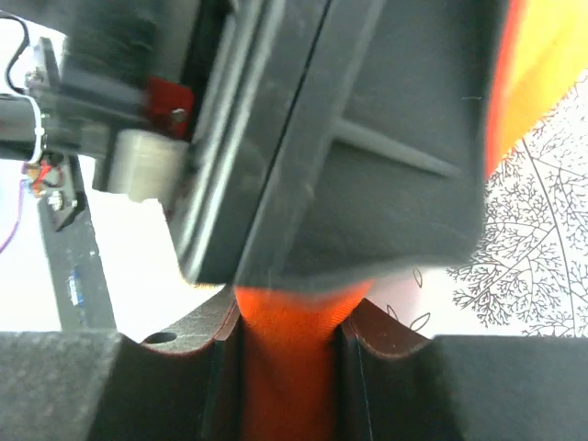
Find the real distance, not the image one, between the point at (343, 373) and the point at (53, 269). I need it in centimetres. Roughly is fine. 40 cm
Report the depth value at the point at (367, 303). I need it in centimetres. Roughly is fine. 10 cm
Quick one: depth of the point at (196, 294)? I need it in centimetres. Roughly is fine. 22 cm
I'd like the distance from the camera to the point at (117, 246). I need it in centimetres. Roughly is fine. 28 cm
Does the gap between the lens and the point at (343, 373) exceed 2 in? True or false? true
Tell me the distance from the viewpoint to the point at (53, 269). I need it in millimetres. 374 mm
